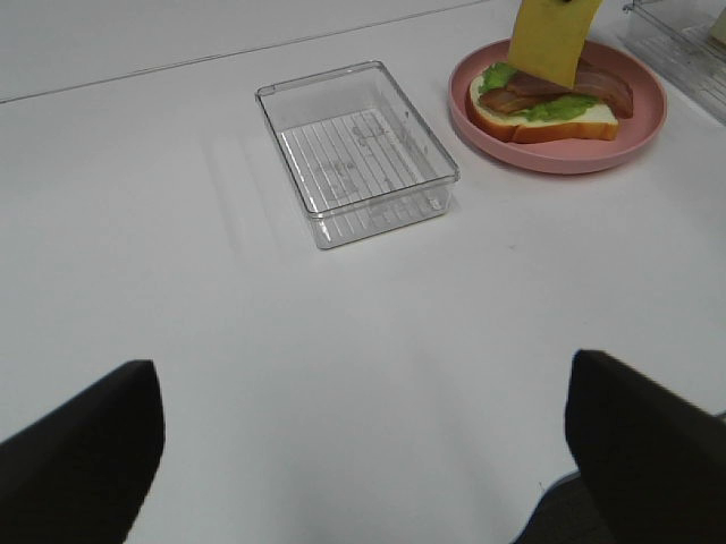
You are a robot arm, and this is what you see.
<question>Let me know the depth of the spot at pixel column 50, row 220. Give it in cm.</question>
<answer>50.8 cm.</answer>
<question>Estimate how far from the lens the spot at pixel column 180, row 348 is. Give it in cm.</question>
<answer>41.5 cm.</answer>
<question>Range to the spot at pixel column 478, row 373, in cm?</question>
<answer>39.3 cm.</answer>
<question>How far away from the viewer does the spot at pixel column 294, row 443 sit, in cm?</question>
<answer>36.4 cm.</answer>
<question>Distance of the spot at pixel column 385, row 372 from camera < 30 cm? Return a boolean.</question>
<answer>False</answer>
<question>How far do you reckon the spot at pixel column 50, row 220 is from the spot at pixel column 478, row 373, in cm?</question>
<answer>39.5 cm.</answer>
